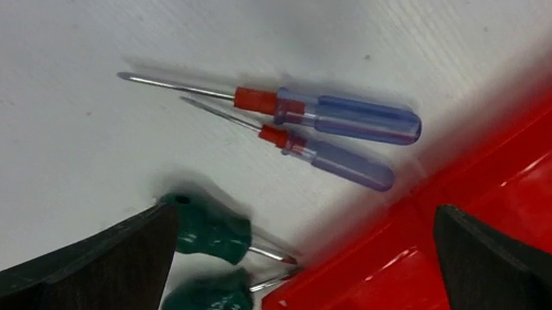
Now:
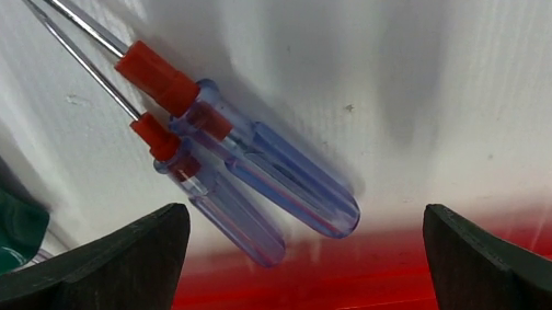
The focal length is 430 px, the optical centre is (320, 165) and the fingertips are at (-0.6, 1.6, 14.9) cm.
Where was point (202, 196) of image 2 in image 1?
[316, 158]
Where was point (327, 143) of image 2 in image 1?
[370, 86]
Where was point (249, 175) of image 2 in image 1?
[332, 128]
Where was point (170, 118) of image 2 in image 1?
[273, 119]
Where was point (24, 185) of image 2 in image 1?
[229, 208]
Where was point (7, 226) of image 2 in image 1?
[229, 227]
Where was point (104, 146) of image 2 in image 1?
[253, 159]
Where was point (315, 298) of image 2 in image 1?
[425, 188]
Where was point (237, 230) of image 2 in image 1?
[350, 171]
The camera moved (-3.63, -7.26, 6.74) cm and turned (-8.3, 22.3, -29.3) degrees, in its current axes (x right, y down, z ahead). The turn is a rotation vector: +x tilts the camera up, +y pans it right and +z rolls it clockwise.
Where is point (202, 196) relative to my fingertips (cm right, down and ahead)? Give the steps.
In image 1: (316, 158)
Lens distortion: small
Corrected for the turn = (316, 158) rotated by (8.3, -22.3, 29.3) degrees = (167, 48)
Parallax in y = 48 - 196 = -148 px
Pixels from centre = 48 - 165 = -117 px
Depth = (focal length * move down - pixels from centre * move ahead) / parallax = (430 * (-7.26) - (-117) * 6.74) / (-148) = (-3121.8 - (-788.58)) / (-148) = -2333.22 / (-148) = 15.8 cm
Right of the camera = (x - centre x) * depth / focal length = (202 - 320) * 15.8 / 430 = -4.3 cm
Down from the camera = (y - centre y) * depth / focal length = (196 - 165) * 15.8 / 430 = 1.1 cm
Offset = (right, down, depth) - fingertips = (-4.3, 1.1, 15.8) - (-0.6, 1.6, 14.9) = (-3.7, -0.5, 0.9) cm
Would the fingertips close on that exact spot? maybe
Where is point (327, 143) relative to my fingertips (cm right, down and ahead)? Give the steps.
In image 1: (370, 86)
Lens distortion: small
Corrected for the turn = (370, 86) rotated by (8.3, -22.3, 29.3) degrees = (257, 13)
Parallax in y = 13 - 143 = -130 px
Pixels from centre = 13 - 165 = -152 px
Depth = (focal length * move down - pixels from centre * move ahead) / parallax = (430 * (-7.26) - (-152) * 6.74) / (-130) = (-3121.8 - (-1024.48)) / (-130) = -2097.32 / (-130) = 16.1 cm
Right of the camera = (x - centre x) * depth / focal length = (327 - 320) * 16.1 / 430 = 0.3 cm
Down from the camera = (y - centre y) * depth / focal length = (143 - 165) * 16.1 / 430 = -0.8 cm
Offset = (right, down, depth) - fingertips = (0.3, -0.8, 16.1) - (-0.6, 1.6, 14.9) = (0.9, -2.4, 1.2) cm
Would the fingertips close on that exact spot? no
